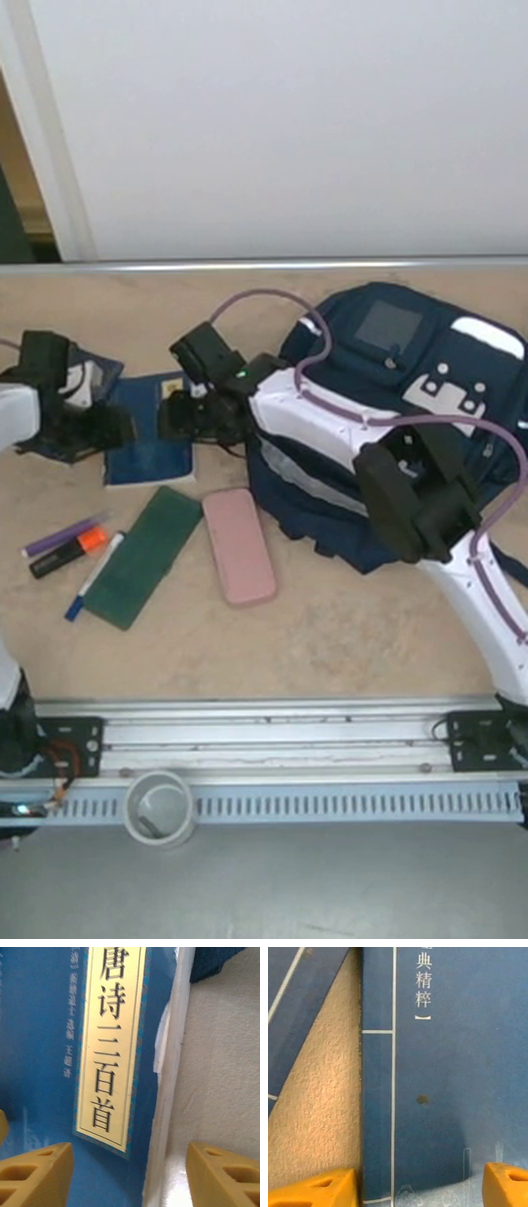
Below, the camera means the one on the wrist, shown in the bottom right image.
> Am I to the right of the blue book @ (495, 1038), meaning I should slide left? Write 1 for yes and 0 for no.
0
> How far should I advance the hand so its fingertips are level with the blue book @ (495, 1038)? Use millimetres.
18
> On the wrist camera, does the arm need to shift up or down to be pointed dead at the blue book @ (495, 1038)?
up
